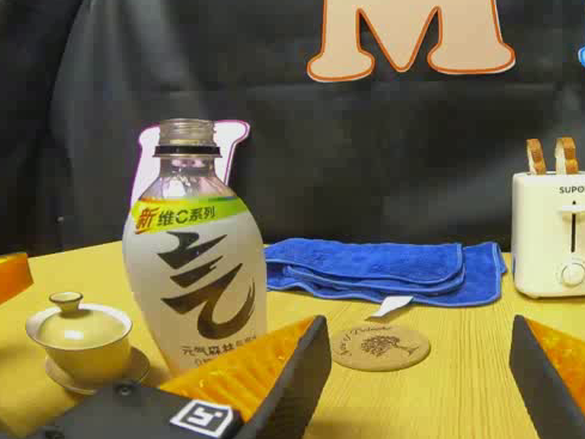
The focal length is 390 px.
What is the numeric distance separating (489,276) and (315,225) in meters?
0.362

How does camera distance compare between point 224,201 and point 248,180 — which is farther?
point 248,180

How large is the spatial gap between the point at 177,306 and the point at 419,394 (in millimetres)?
202

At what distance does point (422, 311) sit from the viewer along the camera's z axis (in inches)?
16.03

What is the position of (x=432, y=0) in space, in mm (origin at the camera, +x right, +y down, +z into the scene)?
(215, -427, 521)

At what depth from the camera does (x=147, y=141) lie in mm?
831

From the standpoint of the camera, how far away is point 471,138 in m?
0.560

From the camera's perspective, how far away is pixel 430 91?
0.569 metres

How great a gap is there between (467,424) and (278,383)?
0.175 m

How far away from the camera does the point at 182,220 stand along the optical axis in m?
0.147

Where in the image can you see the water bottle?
(193, 245)

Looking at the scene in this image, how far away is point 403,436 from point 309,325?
5.40 inches

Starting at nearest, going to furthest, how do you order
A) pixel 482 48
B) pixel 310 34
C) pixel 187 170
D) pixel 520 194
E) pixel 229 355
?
pixel 229 355 → pixel 187 170 → pixel 520 194 → pixel 482 48 → pixel 310 34

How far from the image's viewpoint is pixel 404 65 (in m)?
0.571

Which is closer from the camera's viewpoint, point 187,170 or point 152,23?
point 187,170

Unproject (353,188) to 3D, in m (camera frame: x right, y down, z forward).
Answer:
(0.110, -0.063, 0.680)

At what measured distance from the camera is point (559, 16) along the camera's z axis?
43.1 cm

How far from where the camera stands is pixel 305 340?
5.65 inches
